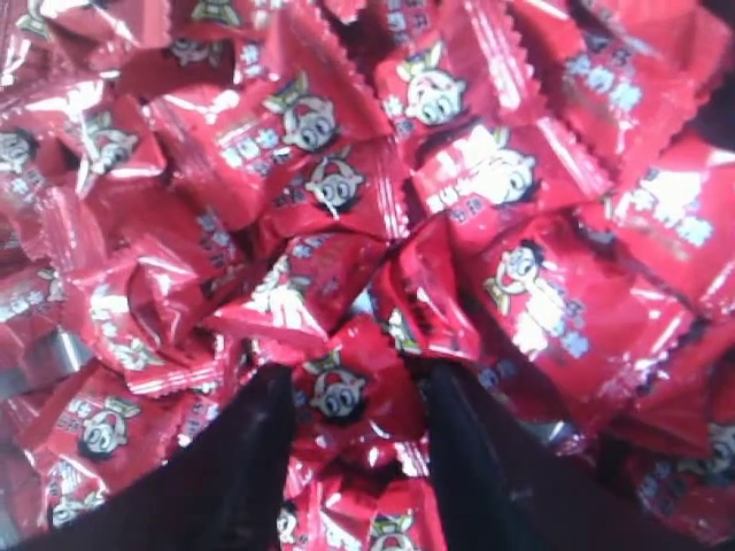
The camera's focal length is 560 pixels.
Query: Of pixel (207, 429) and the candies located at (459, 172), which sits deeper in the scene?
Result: the candies located at (459, 172)
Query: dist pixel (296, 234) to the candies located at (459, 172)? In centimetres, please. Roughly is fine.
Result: about 4 centimeters
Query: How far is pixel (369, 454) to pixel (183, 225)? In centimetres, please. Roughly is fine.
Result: about 6 centimeters
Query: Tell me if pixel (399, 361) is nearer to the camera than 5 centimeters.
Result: no
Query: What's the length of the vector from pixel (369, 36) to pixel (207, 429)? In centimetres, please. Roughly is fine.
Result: about 8 centimeters
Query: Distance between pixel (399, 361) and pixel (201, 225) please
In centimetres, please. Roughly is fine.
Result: about 5 centimeters
